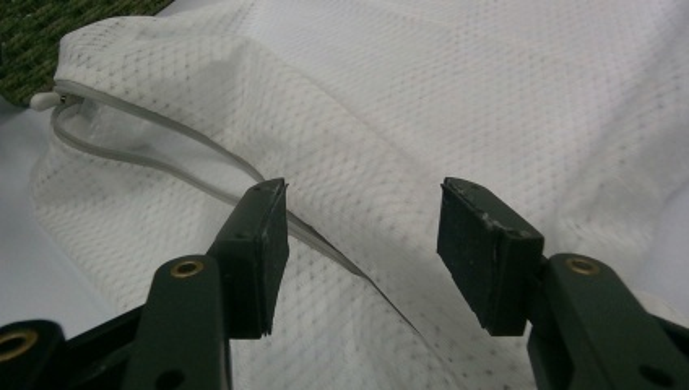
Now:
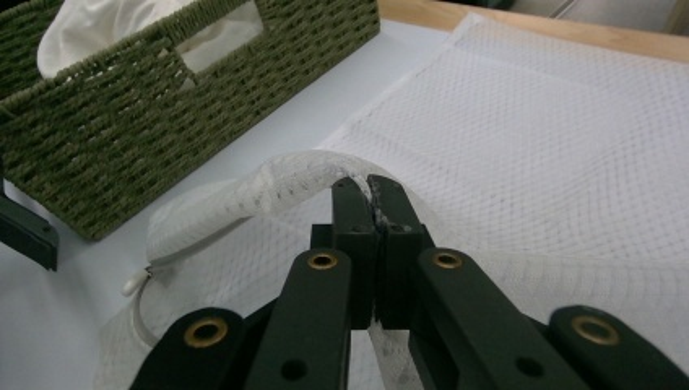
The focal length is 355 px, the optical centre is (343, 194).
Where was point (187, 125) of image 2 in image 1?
out of view
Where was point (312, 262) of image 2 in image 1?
on the gripper
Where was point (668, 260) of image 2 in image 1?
[537, 41]
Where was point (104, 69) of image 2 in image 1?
out of view
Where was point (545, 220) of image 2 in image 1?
[441, 28]
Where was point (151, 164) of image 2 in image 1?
[71, 26]
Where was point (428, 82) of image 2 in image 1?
out of view
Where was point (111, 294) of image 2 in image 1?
[47, 146]
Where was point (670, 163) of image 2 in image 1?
out of view
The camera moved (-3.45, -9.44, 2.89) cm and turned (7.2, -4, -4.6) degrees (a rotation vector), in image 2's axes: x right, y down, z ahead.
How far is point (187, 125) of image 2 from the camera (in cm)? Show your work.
Same point in image 1: out of view, so can't triangulate
Estimated depth ≈ 30.5 cm
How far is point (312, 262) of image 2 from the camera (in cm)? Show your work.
Same point in image 1: it moves with the camera, so can't triangulate
Estimated depth ≈ 7.4 cm
